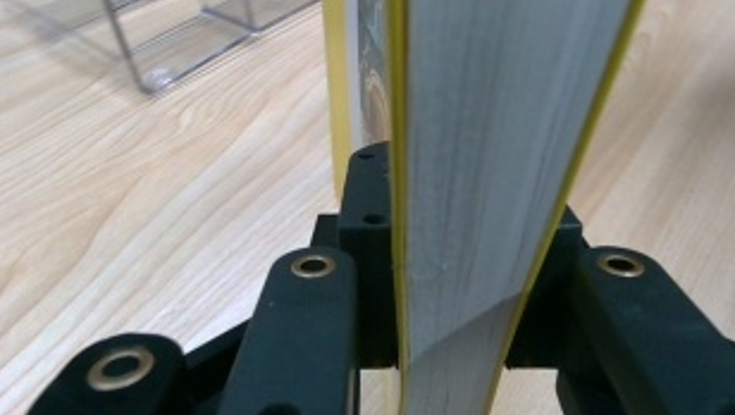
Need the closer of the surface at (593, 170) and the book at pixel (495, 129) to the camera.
The book at pixel (495, 129)
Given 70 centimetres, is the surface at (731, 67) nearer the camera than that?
Yes
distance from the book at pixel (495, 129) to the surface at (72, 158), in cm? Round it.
Around 25 centimetres
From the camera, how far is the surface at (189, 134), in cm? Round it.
Around 26 centimetres
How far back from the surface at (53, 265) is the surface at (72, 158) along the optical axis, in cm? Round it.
Around 4 centimetres
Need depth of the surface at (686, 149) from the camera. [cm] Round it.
Around 25 centimetres
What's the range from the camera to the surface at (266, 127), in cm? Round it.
Around 27 centimetres
